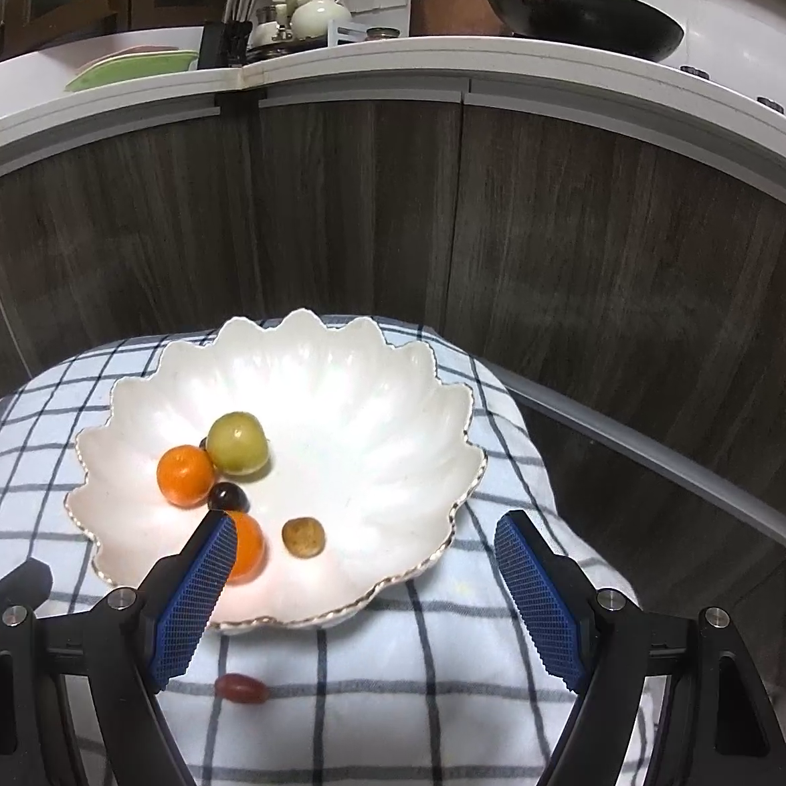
Depth to the dark grape, please. [cm]
Answer: 26.3
I'd like to know the width of the small brown fruit at pixel (302,538). [cm]
Answer: 2.7
Calculate the distance from the white counter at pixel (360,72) to the red oblong fruit at pixel (241,690). [cm]
Answer: 58.5
What's farther from the viewpoint: the metal rail or the checked cloth?
Answer: metal rail
how far away is the green fruit at pixel (238,443) from the camera in this shot
[cm]
Answer: 28.0
what is distance of the white counter to the camera
[cm]
Answer: 37.6
